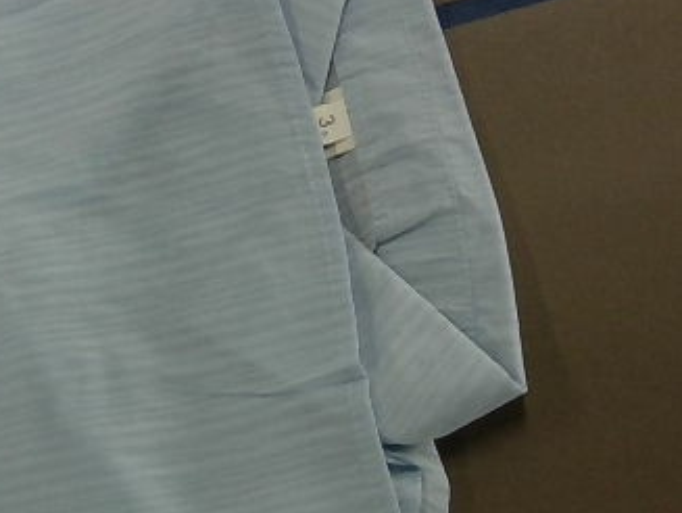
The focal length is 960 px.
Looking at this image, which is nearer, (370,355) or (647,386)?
(647,386)

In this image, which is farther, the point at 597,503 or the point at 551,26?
the point at 551,26

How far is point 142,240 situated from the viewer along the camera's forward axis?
0.36 m

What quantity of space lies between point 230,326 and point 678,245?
0.499ft

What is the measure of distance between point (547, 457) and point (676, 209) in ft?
0.29

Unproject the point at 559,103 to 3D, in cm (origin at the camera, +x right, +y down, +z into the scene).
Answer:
(7.4, -5.2, 33.3)

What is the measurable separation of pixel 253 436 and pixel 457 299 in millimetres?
84

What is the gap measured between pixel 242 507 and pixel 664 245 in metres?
0.16

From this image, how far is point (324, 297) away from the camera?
1.105ft

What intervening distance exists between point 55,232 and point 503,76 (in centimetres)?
17.8

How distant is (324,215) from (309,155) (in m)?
0.02

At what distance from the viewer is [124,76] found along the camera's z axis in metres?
0.38

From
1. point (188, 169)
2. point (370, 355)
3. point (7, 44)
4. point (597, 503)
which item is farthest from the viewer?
point (7, 44)

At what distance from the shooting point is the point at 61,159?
37.5cm

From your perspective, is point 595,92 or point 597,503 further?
point 595,92

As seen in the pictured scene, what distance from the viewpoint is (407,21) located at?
350 millimetres

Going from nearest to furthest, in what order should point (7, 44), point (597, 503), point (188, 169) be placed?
1. point (597, 503)
2. point (188, 169)
3. point (7, 44)

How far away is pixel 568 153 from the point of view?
0.33 metres

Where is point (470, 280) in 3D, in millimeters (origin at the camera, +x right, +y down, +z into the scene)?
(43, 8, 327)

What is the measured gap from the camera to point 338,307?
0.34 metres

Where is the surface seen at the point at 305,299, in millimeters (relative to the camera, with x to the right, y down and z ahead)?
(-13, 15, 338)

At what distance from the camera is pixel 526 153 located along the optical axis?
33.3cm

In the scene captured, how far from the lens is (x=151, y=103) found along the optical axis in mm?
371
